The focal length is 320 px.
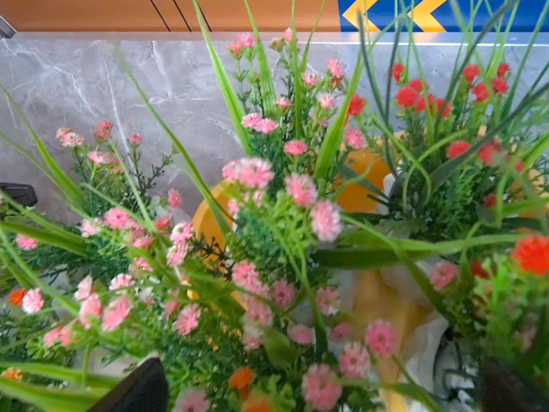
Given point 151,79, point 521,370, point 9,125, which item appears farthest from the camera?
point 9,125

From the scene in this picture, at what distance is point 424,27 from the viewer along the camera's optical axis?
0.38 metres

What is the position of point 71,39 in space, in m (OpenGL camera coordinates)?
(-0.315, 0.249, -0.554)

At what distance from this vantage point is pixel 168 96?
43.4cm

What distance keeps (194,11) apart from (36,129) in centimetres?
26.2

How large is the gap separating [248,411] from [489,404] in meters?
0.07

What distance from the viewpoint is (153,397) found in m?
0.10

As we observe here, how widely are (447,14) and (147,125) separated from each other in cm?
39.3

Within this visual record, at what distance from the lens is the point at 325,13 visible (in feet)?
1.37

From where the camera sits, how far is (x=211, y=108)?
40.3 cm

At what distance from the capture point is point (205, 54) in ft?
1.48

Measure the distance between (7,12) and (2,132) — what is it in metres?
0.27

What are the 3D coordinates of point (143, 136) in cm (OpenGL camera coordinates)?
(-15.4, 8.0, -41.5)

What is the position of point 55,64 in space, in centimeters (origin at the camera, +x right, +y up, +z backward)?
(-32.5, 20.1, -53.3)

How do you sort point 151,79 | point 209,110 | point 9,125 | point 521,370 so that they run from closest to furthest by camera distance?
point 521,370, point 209,110, point 151,79, point 9,125

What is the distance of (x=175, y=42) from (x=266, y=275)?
17.79 inches

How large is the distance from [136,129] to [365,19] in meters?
0.32

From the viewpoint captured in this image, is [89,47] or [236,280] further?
[89,47]

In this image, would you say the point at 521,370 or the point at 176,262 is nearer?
the point at 521,370

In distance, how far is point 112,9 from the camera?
531mm

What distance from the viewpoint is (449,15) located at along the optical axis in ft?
1.18

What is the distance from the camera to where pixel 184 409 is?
0.359 feet
